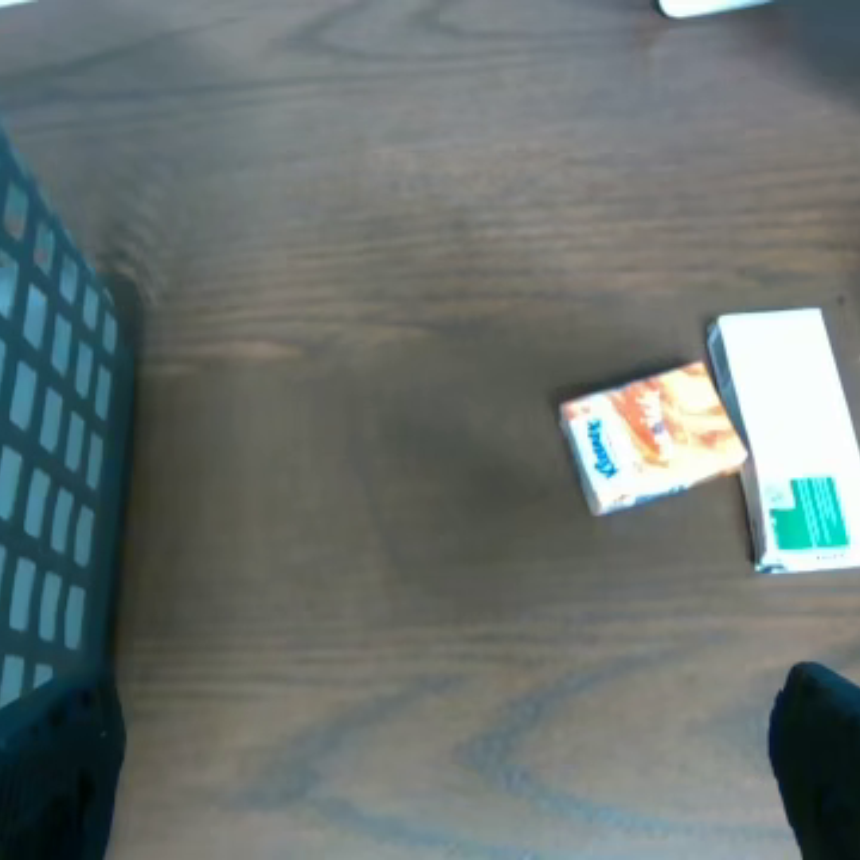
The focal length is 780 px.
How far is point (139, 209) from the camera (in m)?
0.492
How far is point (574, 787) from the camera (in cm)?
33.2
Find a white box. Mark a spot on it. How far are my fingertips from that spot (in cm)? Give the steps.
Where the fingertips would meet: pixel (437, 705), depth ≈ 9.5 cm
White box: pixel (813, 517), depth ≈ 34.2 cm
Forward = object depth − fingertip depth = 34.2 − 9.5 = 24.7 cm
Right of the fingertips ≈ 16.4 cm
Down from the fingertips ≈ 0.5 cm
Straight-line distance = √(forward² + right² + down²) = √(24.7² + 16.4² + 0.5²) = 29.7 cm
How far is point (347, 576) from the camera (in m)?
0.380
